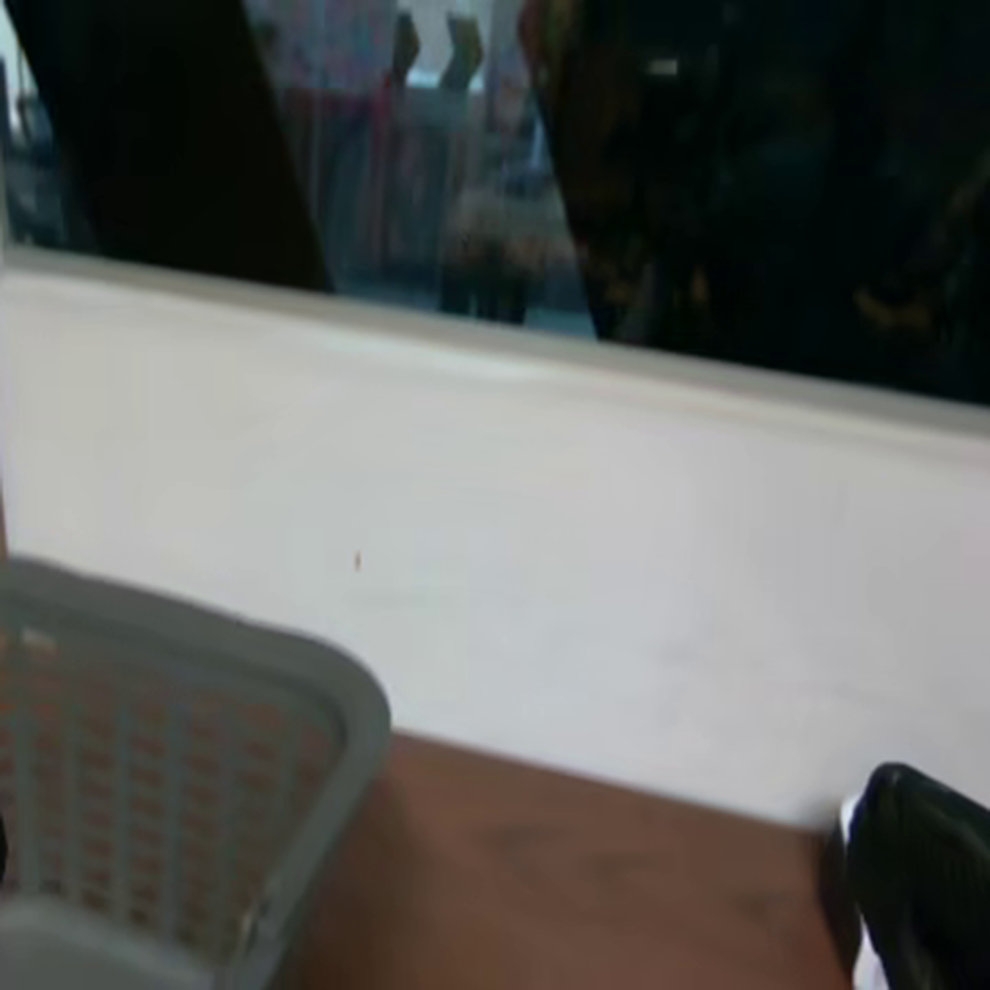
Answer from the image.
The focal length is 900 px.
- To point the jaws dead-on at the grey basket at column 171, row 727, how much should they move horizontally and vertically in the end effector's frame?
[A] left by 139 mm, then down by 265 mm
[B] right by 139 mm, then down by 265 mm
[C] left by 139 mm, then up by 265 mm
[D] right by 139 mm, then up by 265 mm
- A
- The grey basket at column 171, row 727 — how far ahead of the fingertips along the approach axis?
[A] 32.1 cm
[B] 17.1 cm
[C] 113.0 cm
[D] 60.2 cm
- A
